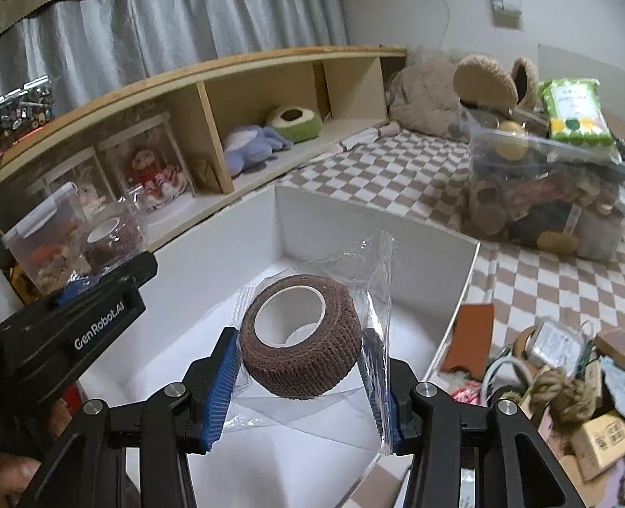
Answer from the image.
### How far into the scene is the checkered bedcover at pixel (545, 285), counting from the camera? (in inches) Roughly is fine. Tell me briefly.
Somewhere near 13 inches.

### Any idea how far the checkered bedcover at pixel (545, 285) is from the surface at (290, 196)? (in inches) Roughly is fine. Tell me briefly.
Straight line: 16 inches.

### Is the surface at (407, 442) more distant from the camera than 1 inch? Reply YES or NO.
YES

